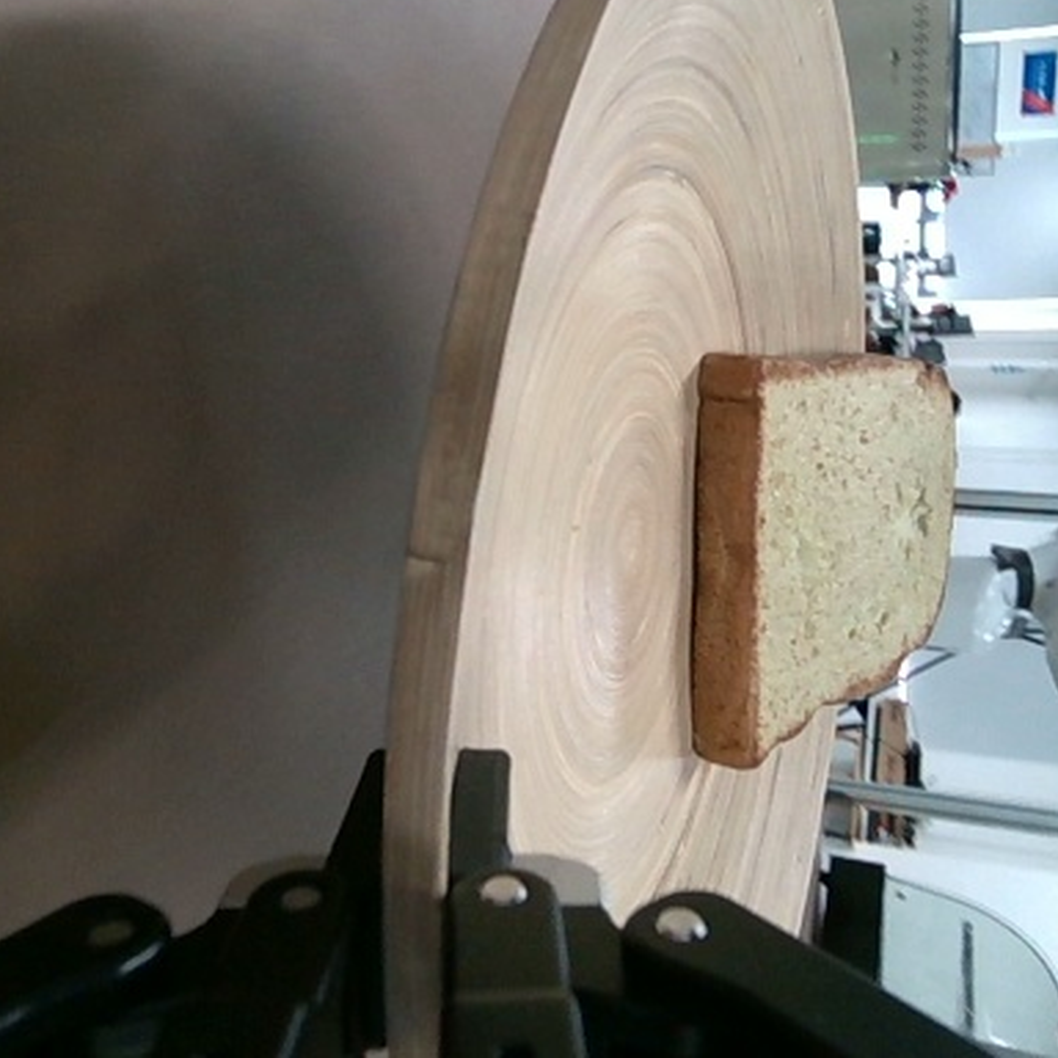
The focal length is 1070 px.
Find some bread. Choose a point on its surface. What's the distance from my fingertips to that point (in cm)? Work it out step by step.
Where the fingertips would meet: at (434, 812), depth: about 16.4 cm
Bread: at (827, 458), depth: about 30.4 cm
Forward = object depth - fingertip depth = 30.4 - 16.4 = 14.0 cm
Right of the fingertips: about 10.3 cm
Down from the fingertips: about -4.8 cm
Total distance = sqrt(forward^2 + right^2 + down^2) = sqrt(14.0^2 + 10.3^2 + (-4.8)^2) = 18.0 cm
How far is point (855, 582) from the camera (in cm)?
32.2
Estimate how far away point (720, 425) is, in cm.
28.5
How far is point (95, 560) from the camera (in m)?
0.21
